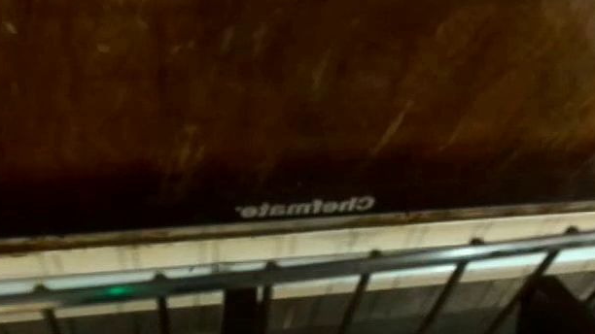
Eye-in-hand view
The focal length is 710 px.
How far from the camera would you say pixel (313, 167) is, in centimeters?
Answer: 22.4cm from the camera.
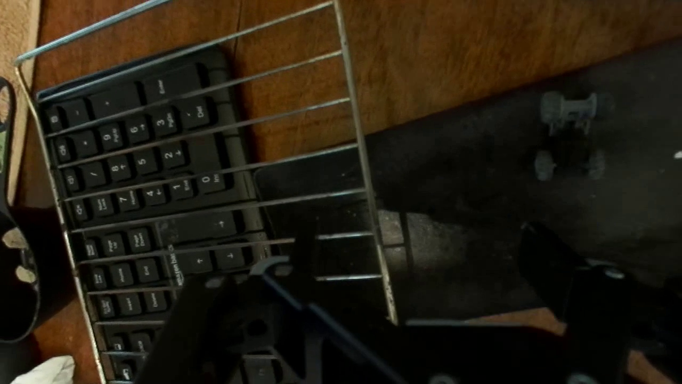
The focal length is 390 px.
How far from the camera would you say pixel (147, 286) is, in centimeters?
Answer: 24.5cm from the camera.
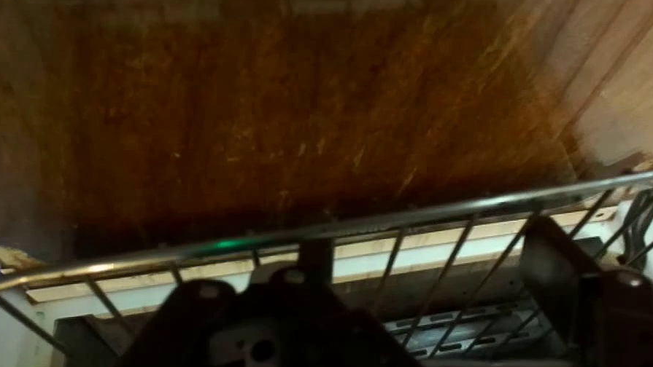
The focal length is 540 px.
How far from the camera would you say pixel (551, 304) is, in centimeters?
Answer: 14.3cm from the camera.
